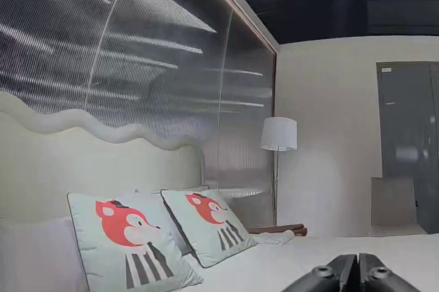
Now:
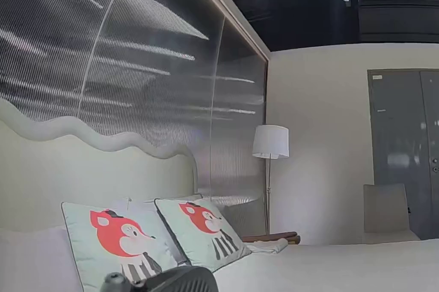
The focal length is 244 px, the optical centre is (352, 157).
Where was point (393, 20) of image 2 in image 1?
[402, 13]
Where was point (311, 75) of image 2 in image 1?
[319, 68]
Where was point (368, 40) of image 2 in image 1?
[377, 33]
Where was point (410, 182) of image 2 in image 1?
[418, 176]
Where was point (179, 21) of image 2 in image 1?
[186, 14]
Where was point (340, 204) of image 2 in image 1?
[348, 197]
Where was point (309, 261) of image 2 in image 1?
[314, 253]
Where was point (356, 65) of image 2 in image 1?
[365, 58]
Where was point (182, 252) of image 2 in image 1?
[188, 242]
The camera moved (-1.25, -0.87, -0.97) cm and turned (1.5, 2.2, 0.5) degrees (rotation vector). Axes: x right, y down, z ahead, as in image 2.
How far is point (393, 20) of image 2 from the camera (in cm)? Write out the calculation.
In image 1: (402, 13)
Lens distortion: too large to triangulate
Estimated depth ≈ 270.3 cm
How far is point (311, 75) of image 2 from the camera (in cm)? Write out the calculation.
In image 1: (319, 68)
Lens distortion: too large to triangulate
Estimated depth ≈ 316.2 cm
